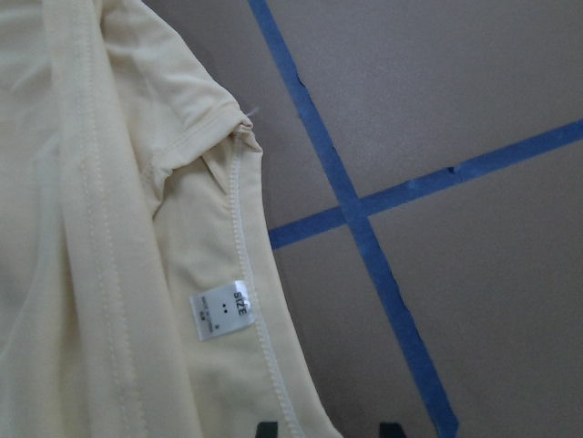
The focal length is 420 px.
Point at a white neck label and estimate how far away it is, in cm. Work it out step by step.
Position in the image: (222, 316)
Edge pixels: (194, 318), (249, 302)
Apparent span = √((249 − 194)² + (318 − 302)²) = 57 px
Real span ≈ 2.6 cm
Depth = focal length × real span / apparent span = 420 × 2.6 / 57 = 19.2 cm
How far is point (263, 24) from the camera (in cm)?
24.9
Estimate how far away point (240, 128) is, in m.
0.21
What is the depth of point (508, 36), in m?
0.23
